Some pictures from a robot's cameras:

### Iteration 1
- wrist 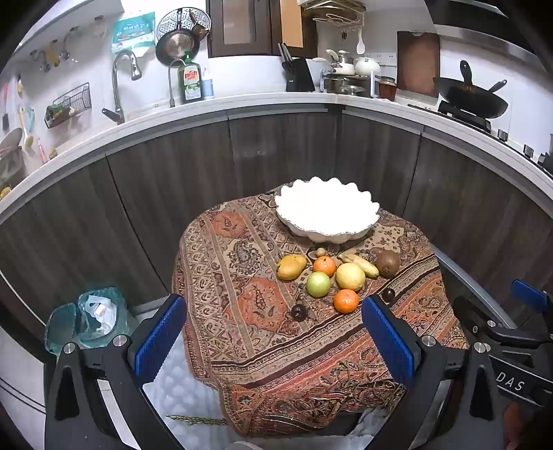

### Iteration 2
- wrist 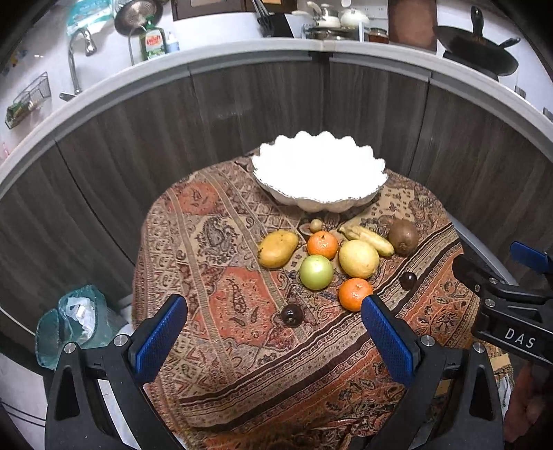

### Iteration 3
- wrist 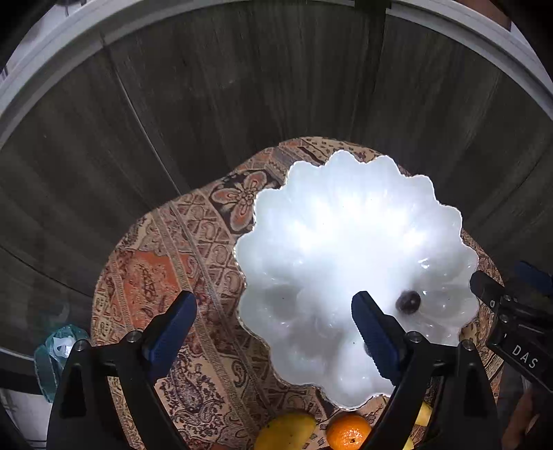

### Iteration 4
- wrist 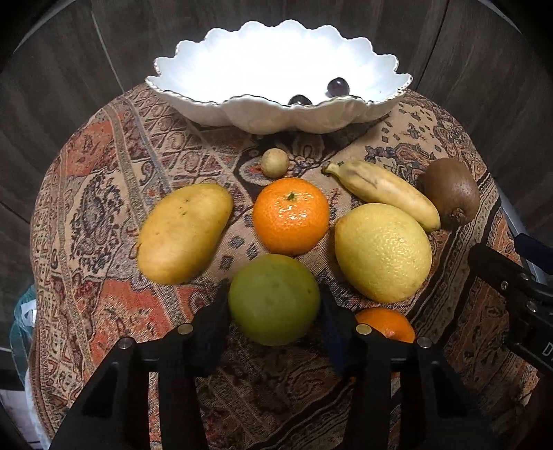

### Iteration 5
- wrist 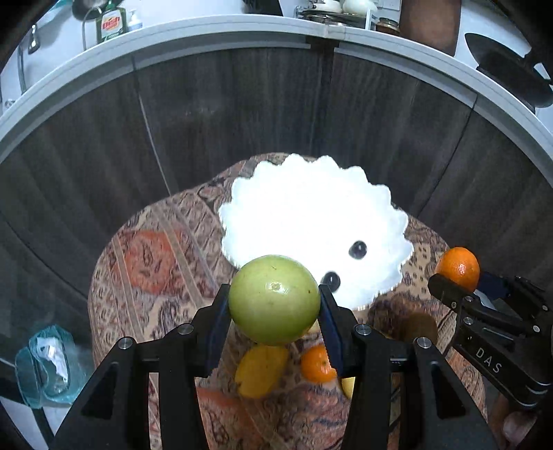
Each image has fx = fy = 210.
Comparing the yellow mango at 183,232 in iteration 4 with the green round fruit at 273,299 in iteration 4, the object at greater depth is the yellow mango.
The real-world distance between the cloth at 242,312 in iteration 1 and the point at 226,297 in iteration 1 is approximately 4.7 cm.
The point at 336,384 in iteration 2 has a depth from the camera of 20.0 cm.
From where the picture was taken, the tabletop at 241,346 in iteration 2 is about 23.8 cm away.
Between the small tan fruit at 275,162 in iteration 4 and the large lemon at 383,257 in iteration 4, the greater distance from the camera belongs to the small tan fruit.
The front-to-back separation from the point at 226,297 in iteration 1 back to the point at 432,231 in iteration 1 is 14.1 cm.
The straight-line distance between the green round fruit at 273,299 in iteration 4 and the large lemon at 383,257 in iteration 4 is 5.5 cm.
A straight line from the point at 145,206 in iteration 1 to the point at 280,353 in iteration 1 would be 60.3 cm long.
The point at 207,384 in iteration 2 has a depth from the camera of 19.7 cm.
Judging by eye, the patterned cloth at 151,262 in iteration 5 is 30.1 cm from the camera.
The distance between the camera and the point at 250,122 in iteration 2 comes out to 58.4 cm.
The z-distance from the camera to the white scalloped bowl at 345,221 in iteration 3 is 26.9 cm.
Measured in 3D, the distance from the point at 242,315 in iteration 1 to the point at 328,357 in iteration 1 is 16.9 cm.
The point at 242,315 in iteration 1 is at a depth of 36.6 cm.
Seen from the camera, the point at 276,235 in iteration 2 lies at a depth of 32.8 cm.
